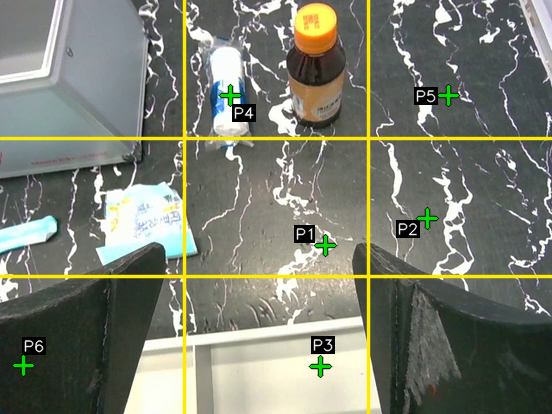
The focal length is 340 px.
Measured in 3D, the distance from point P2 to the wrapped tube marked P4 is 19.3 cm.
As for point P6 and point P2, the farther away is point P2.
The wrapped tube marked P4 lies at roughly 29.2 cm from the camera.
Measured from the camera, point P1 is 27.4 cm away.
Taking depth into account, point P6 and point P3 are 21.5 cm apart.
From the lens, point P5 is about 30.2 cm away.
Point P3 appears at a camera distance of 24.4 cm.
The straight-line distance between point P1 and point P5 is 17.7 cm.
